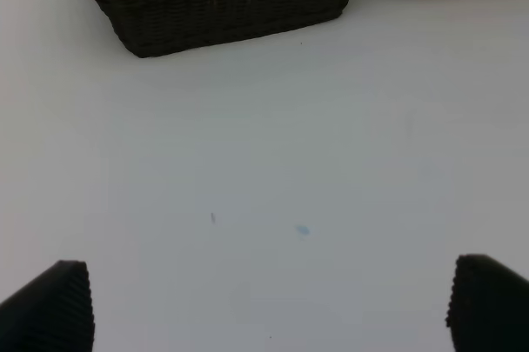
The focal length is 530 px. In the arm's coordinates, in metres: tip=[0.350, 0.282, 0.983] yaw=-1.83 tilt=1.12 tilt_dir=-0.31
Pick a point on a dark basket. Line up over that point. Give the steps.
Dark basket: pixel (225, 9)
Where the gripper would land: below the picture
Error right in the picture ≈ -0.010 m
Error up in the picture ≈ 0.340 m
Picture right, in the arm's axes = (cos(yaw), sin(yaw)) = (cos(-1.83), sin(-1.83)) = (-0.256, -0.967)
Picture up, in the arm's axes = (-sin(yaw), cos(yaw)) = (0.967, -0.256)
Move = error right · picture right + error up · picture up = -0.010 · (-0.256, -0.967) + 0.340 · (0.967, -0.256) = (0.331, -0.077) m
Goal = tip + move = (0.350, 0.282) + (0.331, -0.077) = (0.681, 0.205) m
Distance to move = √(0.331² + (-0.077)²) = 0.340 m
Lined up already (within 0.02 m)? 0.340 ≥ 0.02, so no
